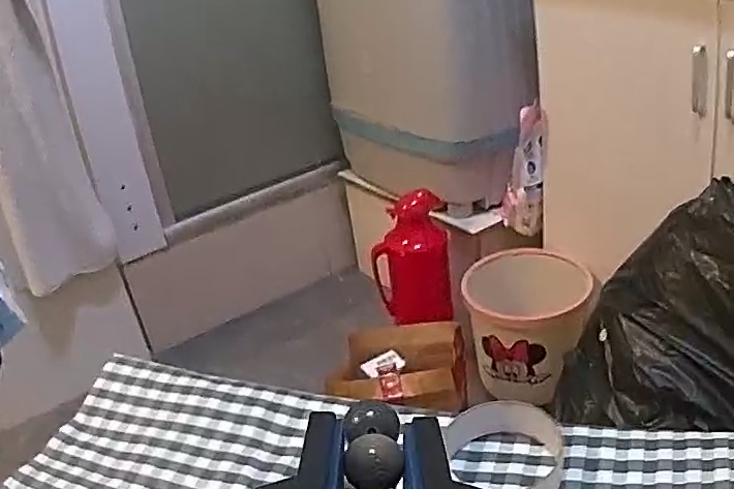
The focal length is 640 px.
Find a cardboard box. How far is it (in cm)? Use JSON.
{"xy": [432, 378], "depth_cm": 91.7}
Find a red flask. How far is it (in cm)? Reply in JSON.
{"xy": [415, 280], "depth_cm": 119.9}
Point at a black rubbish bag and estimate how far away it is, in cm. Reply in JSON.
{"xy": [696, 337], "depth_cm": 78.7}
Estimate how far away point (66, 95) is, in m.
1.152
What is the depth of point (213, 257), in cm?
148.8
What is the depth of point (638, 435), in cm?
40.8
